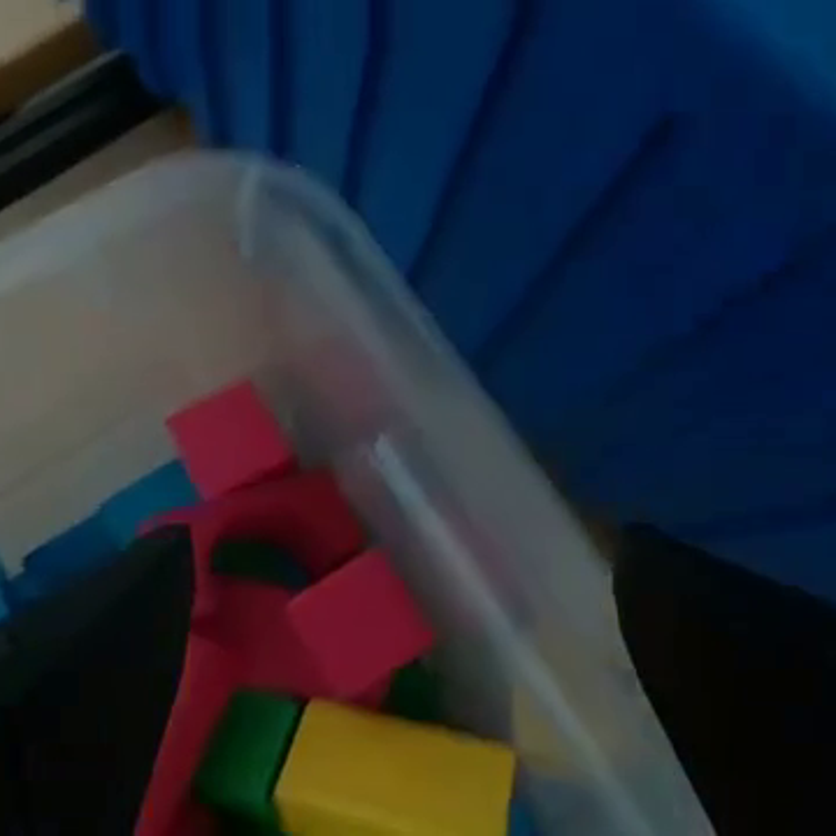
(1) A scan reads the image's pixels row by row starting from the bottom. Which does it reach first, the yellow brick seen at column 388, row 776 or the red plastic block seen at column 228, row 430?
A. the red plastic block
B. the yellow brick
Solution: B.
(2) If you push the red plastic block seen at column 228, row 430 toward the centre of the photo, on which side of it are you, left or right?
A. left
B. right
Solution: A.
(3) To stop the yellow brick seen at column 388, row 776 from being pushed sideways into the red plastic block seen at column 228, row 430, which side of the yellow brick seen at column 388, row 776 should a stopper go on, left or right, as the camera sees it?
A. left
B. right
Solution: A.
